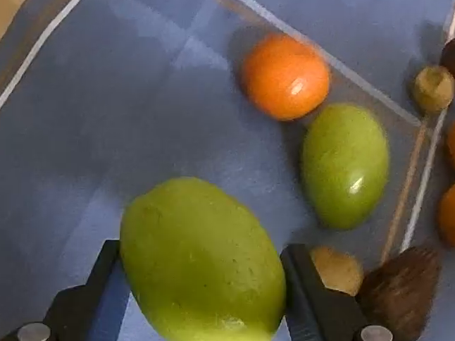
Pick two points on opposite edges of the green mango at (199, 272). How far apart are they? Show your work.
Actual span ≈ 3.5 cm
Edges: (139, 304), (268, 236)
Span in the image = √((268 - 139)² + (304 - 236)²) = 146 px
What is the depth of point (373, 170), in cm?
16.2
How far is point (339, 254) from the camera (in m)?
0.159
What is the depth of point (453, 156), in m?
0.189
